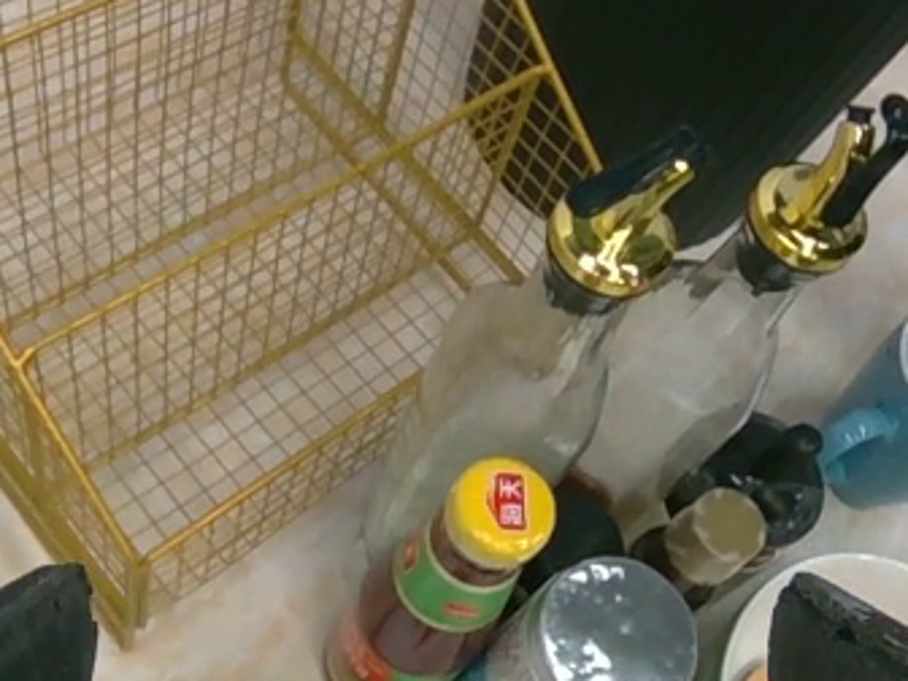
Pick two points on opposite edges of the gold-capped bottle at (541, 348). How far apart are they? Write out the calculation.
Physical size ~ 5.3 cm
Opposite edges: (458, 310), (605, 378)
Size in the image = sqrt((605 - 458)**2 + (378 - 310)**2) = 162 px
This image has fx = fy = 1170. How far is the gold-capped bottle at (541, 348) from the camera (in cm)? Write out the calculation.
Depth = focal length * physical size / size in the image = 1170 * 5.3 / 162 = 38.3 cm
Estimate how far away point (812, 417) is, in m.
0.63
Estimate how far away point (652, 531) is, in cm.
45.2
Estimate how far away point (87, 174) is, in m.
0.60
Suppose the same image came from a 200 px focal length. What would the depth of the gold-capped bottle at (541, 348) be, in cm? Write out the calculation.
Depth = focal length * physical size / size in the image = 200 * 5.3 / 162 = 6.5 cm
